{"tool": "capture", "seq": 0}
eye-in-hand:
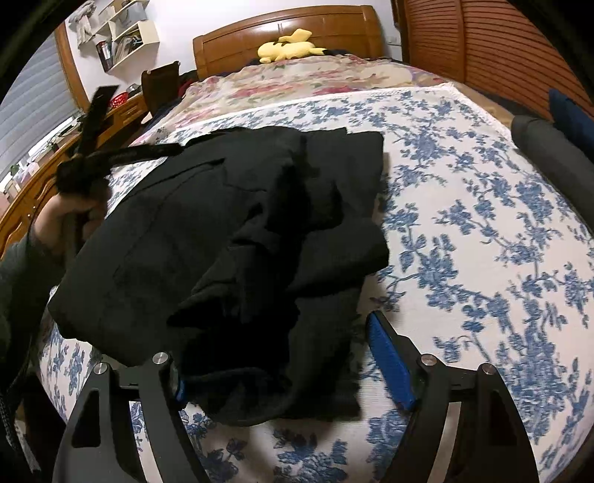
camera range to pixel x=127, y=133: 128 centimetres.
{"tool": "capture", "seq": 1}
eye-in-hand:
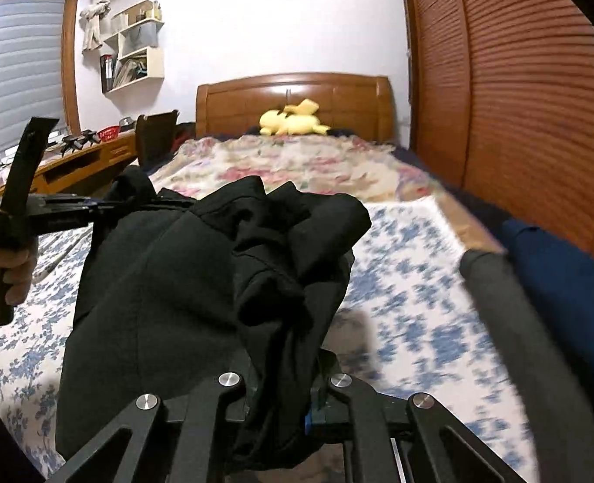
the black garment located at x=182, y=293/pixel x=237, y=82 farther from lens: Pixel x=237, y=82.
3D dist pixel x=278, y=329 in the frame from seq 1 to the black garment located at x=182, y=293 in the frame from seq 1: 5 centimetres.
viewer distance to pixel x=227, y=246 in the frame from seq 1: 13 centimetres.
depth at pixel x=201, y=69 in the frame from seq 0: 128 centimetres.
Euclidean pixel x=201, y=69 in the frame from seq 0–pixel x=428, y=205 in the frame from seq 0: 192 centimetres.
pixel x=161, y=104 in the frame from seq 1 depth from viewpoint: 172 centimetres.
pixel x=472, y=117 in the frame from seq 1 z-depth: 64 centimetres.
